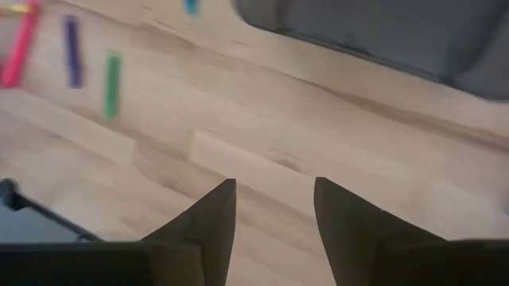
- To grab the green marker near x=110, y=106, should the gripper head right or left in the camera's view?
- Left.
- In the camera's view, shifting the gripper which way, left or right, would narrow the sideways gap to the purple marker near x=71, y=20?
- Left.
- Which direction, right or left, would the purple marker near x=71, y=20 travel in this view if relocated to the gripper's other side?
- Right.
